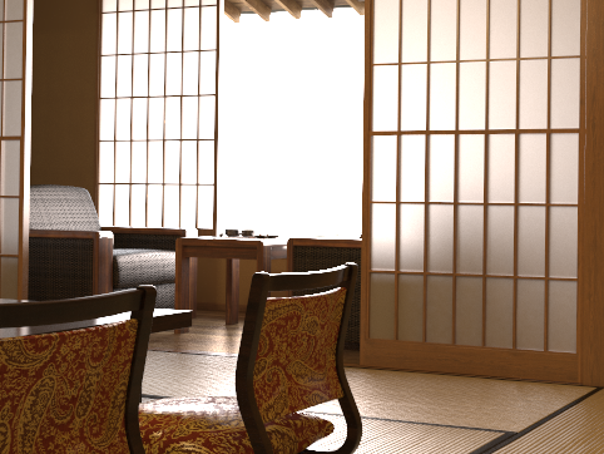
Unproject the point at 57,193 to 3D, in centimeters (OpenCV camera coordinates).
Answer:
(-141, -20, 666)

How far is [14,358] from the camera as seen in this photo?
199 centimetres

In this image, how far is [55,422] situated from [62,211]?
4.65m

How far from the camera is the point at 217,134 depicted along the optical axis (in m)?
7.17

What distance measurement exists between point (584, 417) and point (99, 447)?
6.51ft

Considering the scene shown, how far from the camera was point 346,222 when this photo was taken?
13614 mm

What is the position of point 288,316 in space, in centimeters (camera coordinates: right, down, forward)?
(-3, 22, 275)

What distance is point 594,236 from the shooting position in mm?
4237

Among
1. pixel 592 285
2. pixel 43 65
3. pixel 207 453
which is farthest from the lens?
pixel 43 65

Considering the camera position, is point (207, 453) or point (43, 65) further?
point (43, 65)

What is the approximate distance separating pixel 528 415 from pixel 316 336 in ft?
3.73

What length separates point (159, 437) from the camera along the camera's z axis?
2785 millimetres

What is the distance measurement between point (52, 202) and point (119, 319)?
132 inches

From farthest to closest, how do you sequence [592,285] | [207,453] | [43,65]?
[43,65]
[592,285]
[207,453]

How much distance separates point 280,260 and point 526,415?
3.40m

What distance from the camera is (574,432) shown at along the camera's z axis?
342 cm

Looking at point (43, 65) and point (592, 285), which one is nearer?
point (592, 285)

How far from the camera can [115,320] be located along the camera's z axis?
3344 millimetres

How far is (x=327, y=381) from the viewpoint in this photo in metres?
2.96

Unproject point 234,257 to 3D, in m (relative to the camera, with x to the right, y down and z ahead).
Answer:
(-0.34, 0.16, 5.79)

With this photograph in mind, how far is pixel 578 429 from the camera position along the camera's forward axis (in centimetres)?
346

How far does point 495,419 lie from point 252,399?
4.08ft

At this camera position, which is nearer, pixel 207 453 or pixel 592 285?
pixel 207 453
